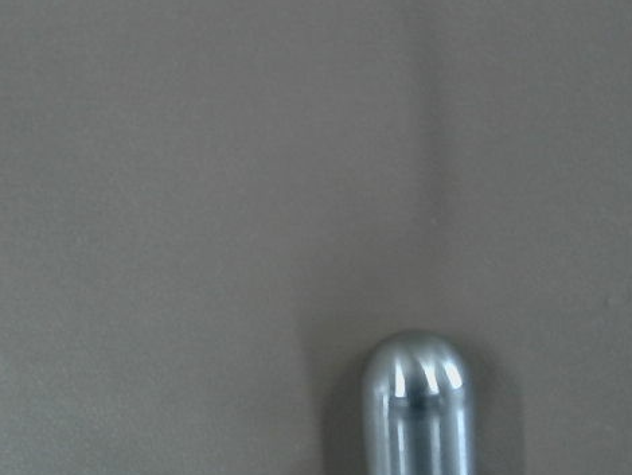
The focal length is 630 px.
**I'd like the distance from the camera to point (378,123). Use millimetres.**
132

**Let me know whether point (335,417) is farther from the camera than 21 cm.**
No

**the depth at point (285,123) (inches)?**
5.2

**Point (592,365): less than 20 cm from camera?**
Yes

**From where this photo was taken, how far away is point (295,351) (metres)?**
0.146

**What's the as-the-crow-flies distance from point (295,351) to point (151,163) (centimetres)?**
5.3

